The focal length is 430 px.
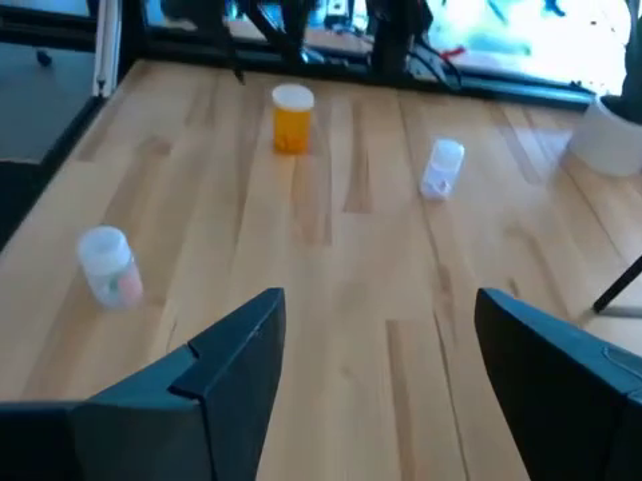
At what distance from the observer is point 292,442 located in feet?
0.946

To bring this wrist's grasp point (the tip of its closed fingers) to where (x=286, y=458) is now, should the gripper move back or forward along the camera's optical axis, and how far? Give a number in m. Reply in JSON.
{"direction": "forward", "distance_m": 0.173}

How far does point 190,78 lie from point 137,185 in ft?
0.752

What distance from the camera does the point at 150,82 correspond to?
1.927 feet

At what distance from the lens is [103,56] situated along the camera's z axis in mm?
553

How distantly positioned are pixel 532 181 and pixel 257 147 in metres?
0.336

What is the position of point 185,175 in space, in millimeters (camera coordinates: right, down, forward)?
(-139, -67, 463)

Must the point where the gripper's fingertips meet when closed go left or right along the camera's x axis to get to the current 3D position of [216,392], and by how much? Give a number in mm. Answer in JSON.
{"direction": "left", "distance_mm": 33}

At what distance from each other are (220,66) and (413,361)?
19.76 inches

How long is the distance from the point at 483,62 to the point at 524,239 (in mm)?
371

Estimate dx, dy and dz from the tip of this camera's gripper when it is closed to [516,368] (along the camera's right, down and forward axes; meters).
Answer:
(0.021, 0.007, -0.023)

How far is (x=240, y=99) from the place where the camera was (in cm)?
57.9

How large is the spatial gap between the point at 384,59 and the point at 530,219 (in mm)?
315

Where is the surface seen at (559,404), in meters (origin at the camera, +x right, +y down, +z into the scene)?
(0.041, 0.028, 0.072)

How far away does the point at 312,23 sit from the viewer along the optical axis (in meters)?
0.675

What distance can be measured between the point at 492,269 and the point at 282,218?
0.210 meters

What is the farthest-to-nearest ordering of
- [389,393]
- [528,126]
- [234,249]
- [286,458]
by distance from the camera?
[528,126], [234,249], [389,393], [286,458]

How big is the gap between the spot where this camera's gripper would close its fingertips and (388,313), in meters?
0.265

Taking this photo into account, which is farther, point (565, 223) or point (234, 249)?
point (565, 223)

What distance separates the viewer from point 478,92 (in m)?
0.650

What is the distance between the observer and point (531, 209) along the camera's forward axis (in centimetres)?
48.3

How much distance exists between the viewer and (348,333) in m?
0.350

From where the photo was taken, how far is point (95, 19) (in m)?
0.609

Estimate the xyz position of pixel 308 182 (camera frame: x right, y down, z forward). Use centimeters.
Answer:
(-1.3, -6.3, 47.6)

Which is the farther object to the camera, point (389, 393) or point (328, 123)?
point (328, 123)

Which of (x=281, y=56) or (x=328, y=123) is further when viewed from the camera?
(x=281, y=56)

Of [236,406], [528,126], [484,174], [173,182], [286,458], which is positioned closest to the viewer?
[236,406]
